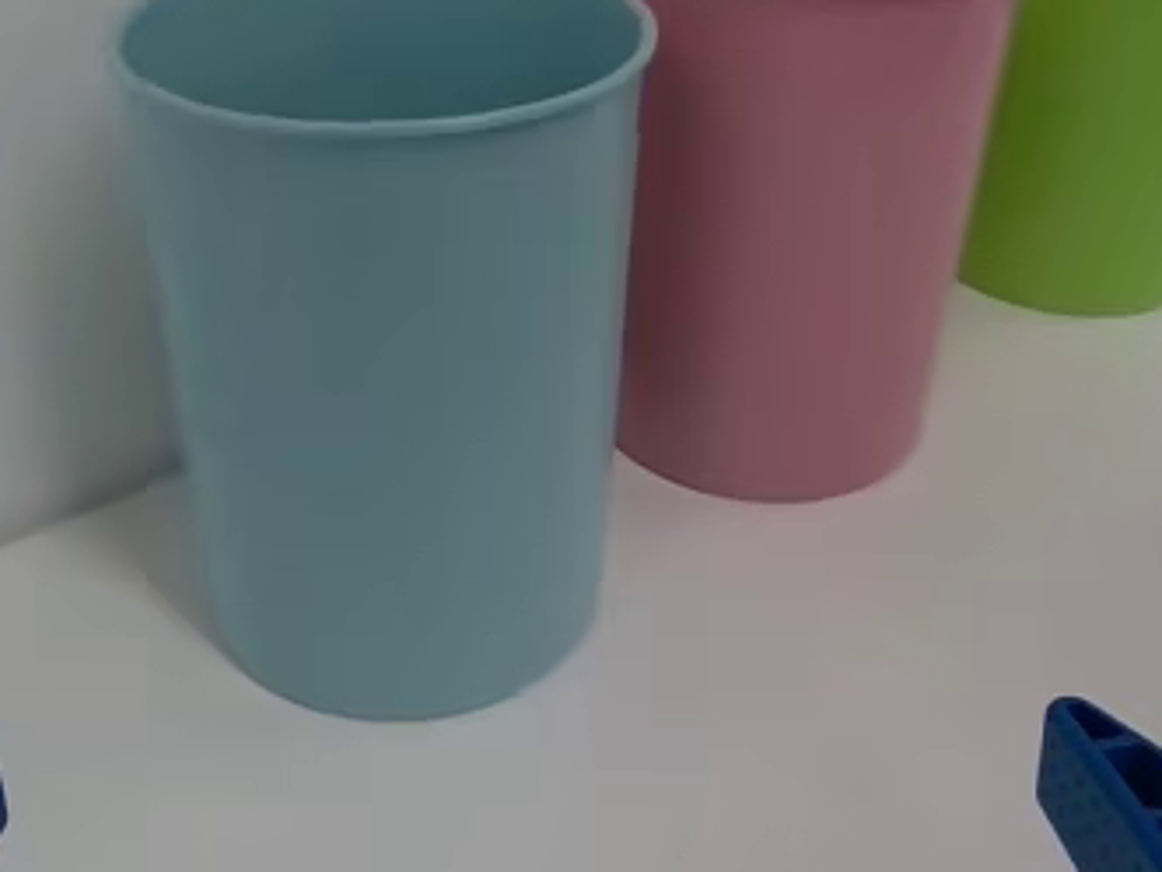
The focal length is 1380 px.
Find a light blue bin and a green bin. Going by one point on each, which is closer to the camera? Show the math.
Light blue bin: pixel (390, 358), depth ~ 39.6 cm
Green bin: pixel (1128, 61), depth ~ 64.0 cm
Compare the depths: 39.6 < 64.0
Answer: light blue bin
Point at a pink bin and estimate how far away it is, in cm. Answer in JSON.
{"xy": [792, 201], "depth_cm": 50.5}
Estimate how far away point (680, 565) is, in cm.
55.1
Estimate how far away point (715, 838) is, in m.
0.441
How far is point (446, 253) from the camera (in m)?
0.380
